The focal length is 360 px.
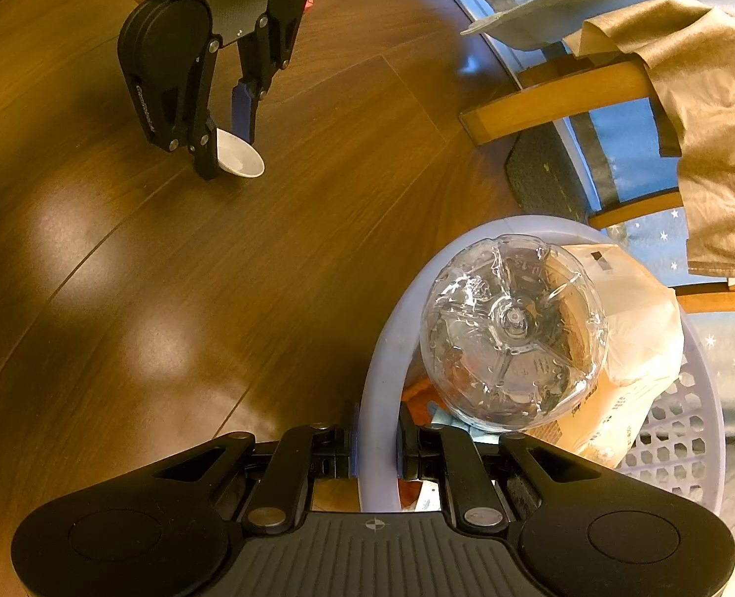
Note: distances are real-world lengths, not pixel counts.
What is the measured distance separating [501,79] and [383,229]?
531 mm

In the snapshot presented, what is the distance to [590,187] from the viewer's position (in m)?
0.793

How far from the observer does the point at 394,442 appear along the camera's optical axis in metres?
0.104

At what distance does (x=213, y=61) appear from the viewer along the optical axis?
147 millimetres

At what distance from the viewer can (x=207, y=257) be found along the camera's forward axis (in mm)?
236

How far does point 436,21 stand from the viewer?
50.2cm

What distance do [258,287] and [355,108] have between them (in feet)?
0.714

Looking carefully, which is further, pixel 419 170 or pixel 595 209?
pixel 595 209

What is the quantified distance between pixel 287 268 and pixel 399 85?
287 mm

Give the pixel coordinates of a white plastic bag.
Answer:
[642, 326]

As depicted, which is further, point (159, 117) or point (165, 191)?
point (165, 191)

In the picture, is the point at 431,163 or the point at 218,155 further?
the point at 431,163

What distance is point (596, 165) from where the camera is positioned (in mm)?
747

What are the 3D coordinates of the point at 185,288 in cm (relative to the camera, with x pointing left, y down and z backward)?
(11.9, -0.8, -22.3)

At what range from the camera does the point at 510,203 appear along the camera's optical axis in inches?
21.09

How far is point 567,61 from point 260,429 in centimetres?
85.3

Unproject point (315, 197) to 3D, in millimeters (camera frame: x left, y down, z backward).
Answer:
(43, -85, -300)

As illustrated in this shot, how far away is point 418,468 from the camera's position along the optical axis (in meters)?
0.087

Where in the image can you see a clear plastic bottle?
(514,331)

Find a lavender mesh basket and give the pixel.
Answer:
(680, 424)
